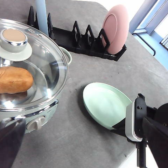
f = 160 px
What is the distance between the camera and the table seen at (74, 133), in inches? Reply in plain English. Measured from the camera, the table seen at (74, 133) is 17.3 inches away.
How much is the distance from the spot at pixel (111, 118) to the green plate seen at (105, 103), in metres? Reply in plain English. The straight-line distance between the spot at pixel (111, 118) and the green plate seen at (105, 103) is 0.059 metres.
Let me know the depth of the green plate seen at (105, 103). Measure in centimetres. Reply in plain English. The range from the camera to the green plate seen at (105, 103) is 55.8 centimetres.
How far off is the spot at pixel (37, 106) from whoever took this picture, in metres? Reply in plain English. Seen from the camera, the spot at pixel (37, 106) lies at a depth of 0.286 metres.
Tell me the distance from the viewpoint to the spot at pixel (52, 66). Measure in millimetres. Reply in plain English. From where the picture was taken, the spot at pixel (52, 66) is about 410 millimetres away.
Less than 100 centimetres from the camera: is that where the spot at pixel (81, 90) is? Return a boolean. true
